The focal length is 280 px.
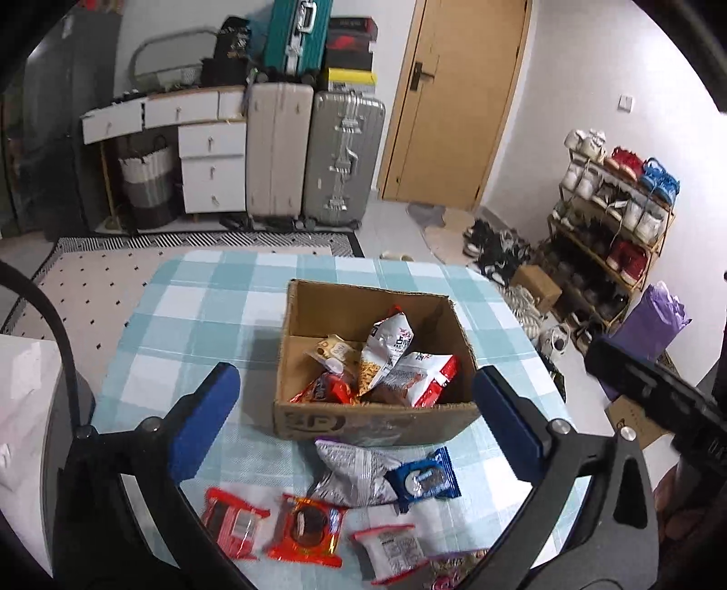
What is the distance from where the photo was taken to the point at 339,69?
4.071 feet

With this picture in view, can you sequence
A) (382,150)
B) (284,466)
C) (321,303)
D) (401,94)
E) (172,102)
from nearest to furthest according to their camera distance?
(284,466) → (321,303) → (172,102) → (401,94) → (382,150)

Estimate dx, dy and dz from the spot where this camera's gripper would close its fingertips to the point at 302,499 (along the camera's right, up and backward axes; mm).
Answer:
(-59, -194, -100)

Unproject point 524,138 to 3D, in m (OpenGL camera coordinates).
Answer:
(1.552, 1.369, -1.998)

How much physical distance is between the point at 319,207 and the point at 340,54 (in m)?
0.973

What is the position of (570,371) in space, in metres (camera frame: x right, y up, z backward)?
(1.192, -0.485, -1.177)

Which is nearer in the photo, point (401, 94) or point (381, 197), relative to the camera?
point (401, 94)

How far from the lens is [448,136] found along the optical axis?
2.127 m

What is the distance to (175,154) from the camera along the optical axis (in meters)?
1.331

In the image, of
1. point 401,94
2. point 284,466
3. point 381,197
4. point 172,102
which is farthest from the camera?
point 381,197

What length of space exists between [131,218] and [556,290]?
2.828 metres

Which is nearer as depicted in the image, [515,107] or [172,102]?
[172,102]

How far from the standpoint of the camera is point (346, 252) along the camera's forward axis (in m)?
1.650

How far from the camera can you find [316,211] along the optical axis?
5.419 feet

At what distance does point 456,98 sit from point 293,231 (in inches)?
70.29

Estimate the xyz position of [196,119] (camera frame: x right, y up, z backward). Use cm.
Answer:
(-87.9, 91.0, -113.9)

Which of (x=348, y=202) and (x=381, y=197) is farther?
(x=381, y=197)

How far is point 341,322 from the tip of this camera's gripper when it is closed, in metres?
0.274

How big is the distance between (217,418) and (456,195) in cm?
281.3

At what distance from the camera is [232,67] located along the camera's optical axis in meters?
1.064

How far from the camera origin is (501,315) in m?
0.585

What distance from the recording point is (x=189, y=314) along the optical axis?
1.392ft

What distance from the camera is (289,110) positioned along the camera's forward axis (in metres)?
1.236

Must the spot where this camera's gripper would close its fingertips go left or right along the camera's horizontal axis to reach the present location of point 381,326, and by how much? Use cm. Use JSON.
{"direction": "right", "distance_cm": 2.8}

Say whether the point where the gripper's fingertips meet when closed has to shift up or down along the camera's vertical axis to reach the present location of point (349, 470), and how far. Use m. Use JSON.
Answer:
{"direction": "down", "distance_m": 0.155}

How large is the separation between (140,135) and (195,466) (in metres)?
1.985

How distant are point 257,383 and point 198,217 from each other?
5.535 feet
